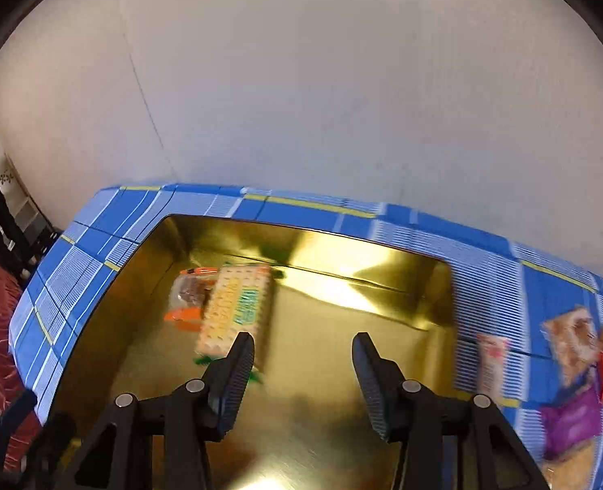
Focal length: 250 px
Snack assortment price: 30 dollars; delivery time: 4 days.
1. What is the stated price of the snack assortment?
The stated price of the snack assortment is 30 dollars.
2. Please compare point (360, 188) and point (197, 219) and say which is nearer to the camera. Tell me briefly.
Should be point (197, 219).
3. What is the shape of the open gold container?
The gold container is rectangular with rounded corners.
4. Depth of the pink snack packet @ (492, 370) from the viewer? Report lengths in centimetres. Answer in a sentence.
The depth is 12.7cm.
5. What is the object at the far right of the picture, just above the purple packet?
It is a small wrapped snack in a clear packet with brown contents.
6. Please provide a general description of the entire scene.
A shiny gold container holding a couple of packaged snacks rests on a surface covered with a blue and white checked cloth. Several other small packets lie on the cloth to the right, and a plain pale wall stands behind. The black fingers of a gripper are visible along the lower edge.
7. Is point (473, 140) or point (349, 351) the nearer one? Tell me briefly.
point (349, 351)
